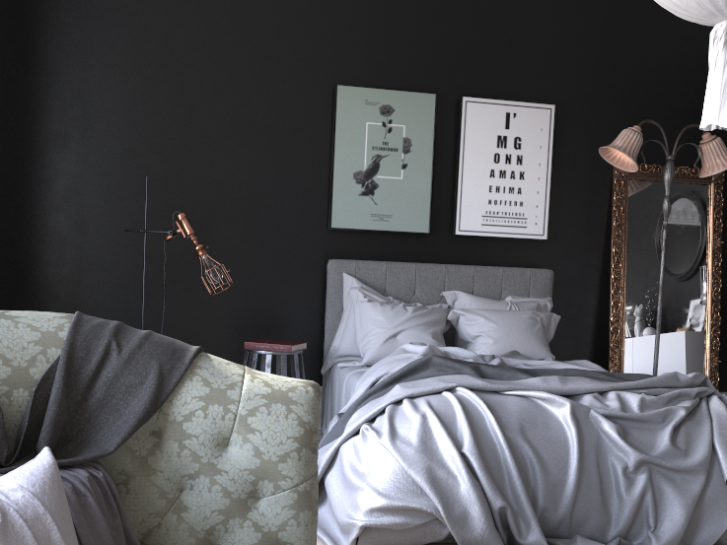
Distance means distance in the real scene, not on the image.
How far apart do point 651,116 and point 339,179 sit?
2.63 metres

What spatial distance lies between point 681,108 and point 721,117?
4284mm

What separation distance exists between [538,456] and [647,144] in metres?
3.94

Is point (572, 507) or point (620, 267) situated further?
point (620, 267)

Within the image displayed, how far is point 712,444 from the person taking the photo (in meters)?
4.21

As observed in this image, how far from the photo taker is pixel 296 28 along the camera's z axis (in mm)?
6519

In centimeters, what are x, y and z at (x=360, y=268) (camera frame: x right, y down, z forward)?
(-2, -3, 650)

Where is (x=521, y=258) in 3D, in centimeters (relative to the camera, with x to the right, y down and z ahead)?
(125, -11, 692)

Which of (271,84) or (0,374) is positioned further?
(271,84)

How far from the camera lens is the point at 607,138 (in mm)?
7038

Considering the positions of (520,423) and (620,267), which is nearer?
(520,423)

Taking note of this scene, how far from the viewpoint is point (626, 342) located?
6.96 m

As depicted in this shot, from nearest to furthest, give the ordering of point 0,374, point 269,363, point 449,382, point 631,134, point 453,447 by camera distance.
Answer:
point 0,374, point 453,447, point 449,382, point 269,363, point 631,134

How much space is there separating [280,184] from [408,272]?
115 cm

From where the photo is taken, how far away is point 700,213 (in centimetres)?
716

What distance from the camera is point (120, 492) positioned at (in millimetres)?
2345

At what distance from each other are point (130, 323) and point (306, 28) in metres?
2.51

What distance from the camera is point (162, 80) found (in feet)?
20.8

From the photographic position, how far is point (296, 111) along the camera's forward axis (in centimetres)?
654

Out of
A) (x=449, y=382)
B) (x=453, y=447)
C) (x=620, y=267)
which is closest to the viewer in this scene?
(x=453, y=447)

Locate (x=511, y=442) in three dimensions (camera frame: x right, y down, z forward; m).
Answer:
(0.69, 0.79, 4.02)

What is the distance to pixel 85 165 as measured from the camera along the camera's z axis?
20.5ft

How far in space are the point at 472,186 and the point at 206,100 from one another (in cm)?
209
